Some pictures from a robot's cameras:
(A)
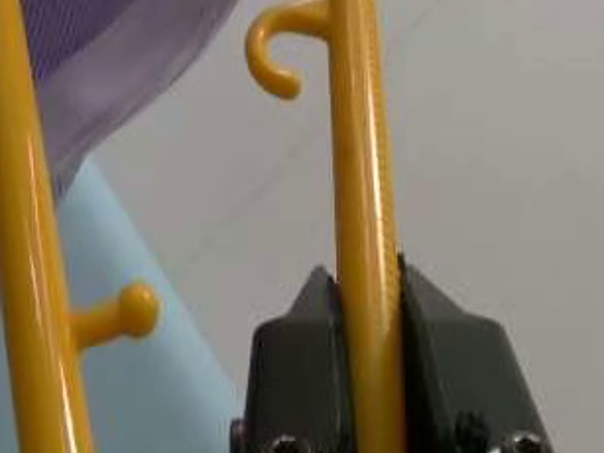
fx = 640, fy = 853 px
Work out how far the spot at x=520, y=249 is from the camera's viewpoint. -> 70.4 cm
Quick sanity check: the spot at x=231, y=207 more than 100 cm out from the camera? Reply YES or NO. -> NO
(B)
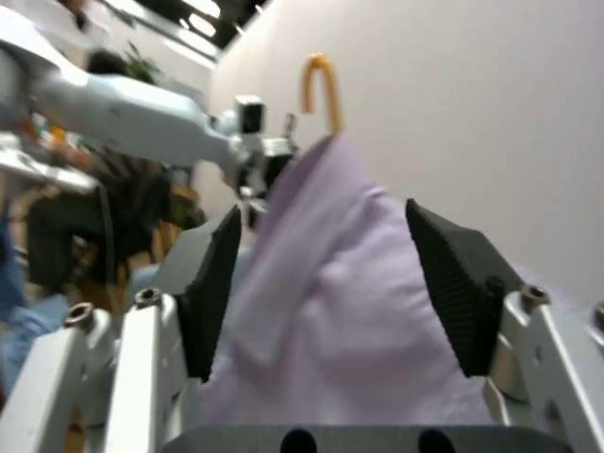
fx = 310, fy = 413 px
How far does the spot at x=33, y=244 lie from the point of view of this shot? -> 146.2 cm
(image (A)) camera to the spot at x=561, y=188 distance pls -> 72.4 cm
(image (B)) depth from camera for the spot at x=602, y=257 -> 53.4 cm
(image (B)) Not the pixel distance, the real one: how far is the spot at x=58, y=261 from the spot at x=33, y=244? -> 11.9 cm
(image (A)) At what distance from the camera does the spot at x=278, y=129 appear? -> 73.8 cm
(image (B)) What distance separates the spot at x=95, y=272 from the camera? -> 182.7 cm
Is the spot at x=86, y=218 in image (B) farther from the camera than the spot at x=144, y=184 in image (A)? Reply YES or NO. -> YES
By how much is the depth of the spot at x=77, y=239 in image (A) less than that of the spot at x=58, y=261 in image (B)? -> 85.5 cm
